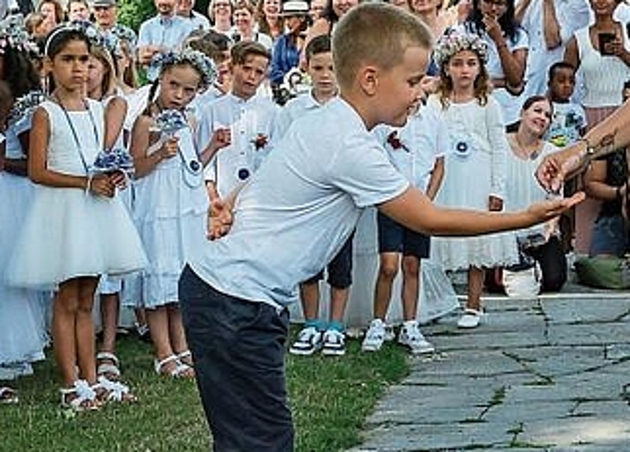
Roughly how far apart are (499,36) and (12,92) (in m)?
5.57

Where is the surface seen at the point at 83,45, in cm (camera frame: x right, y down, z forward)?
(-118, -91, 846)

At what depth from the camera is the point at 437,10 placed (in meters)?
13.2

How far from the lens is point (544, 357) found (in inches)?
374

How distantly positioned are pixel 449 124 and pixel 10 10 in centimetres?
961

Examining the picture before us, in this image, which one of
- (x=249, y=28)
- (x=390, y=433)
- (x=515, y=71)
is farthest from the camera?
(x=249, y=28)

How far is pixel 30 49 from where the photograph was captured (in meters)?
9.44

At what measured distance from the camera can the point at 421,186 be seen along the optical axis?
10.5m

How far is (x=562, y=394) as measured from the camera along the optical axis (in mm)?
8353

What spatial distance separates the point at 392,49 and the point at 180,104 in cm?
451

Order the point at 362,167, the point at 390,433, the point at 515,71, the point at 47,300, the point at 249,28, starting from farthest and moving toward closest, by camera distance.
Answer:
the point at 249,28 → the point at 515,71 → the point at 47,300 → the point at 390,433 → the point at 362,167

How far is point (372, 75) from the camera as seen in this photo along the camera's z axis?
491cm

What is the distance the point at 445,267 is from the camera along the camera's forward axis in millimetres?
11536

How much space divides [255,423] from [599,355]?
4.96 meters

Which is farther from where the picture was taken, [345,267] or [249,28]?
[249,28]

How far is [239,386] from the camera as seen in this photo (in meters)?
4.91

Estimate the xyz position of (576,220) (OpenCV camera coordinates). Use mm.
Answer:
(2103, -48, 13465)

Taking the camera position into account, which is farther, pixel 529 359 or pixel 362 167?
pixel 529 359

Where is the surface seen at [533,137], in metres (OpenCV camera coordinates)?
(1.62, -0.65, 12.37)

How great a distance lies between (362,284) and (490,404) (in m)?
2.72

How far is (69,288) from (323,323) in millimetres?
2080

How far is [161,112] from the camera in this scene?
30.4 feet

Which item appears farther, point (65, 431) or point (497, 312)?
point (497, 312)
